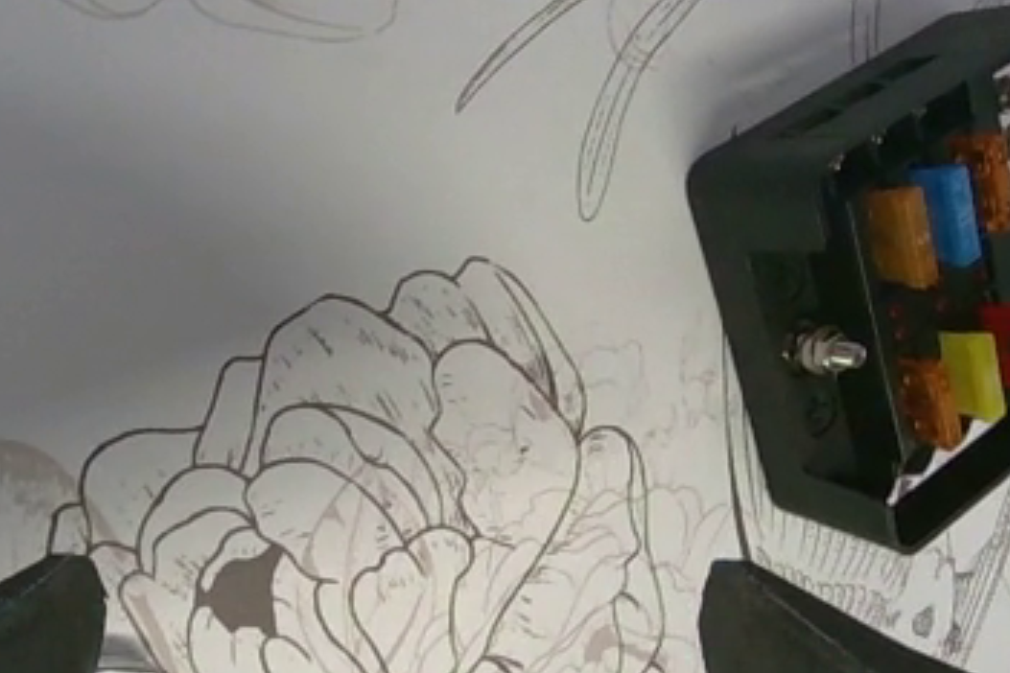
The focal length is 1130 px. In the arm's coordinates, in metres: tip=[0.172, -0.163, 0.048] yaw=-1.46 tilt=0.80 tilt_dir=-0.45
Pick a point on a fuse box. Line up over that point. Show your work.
Fuse box: at (910, 254)
Going straight down, the gripper lands at: (241, 500)
Error right in the image ≈ 0.118 m
Error up in the image ≈ 0.039 m
Image right, in the arm's axes = (cos(yaw), sin(yaw)) = (cos(-1.46), sin(-1.46)) = (0.111, -0.994)
Image up, in the arm's axes = (-sin(yaw), cos(yaw)) = (0.994, 0.111)
Move = error right · image right + error up · image up = 0.118 · (0.111, -0.994) + 0.039 · (0.994, 0.111) = (0.052, -0.113) m
Goal = tip + move = (0.172, -0.163) + (0.052, -0.113) = (0.224, -0.276) m
Length of the move = √(0.052² + (-0.113)²) = 0.124 m
Lined up to begin with (within 0.02 m)? 0.124 ≥ 0.02, so no
